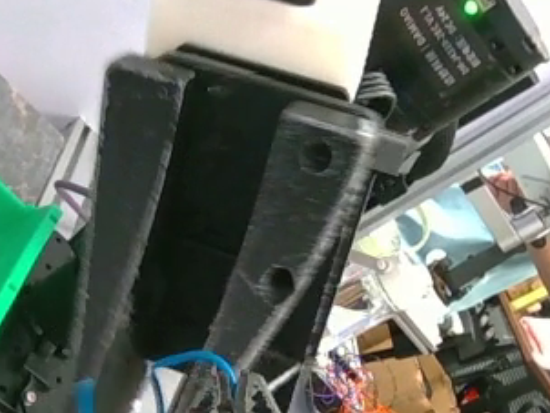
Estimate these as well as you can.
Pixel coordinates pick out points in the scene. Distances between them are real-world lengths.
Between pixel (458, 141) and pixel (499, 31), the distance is 61 centimeters.
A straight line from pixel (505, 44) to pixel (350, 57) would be 7 centimeters long.
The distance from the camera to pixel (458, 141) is 83 centimeters.
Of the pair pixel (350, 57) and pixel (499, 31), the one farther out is pixel (499, 31).
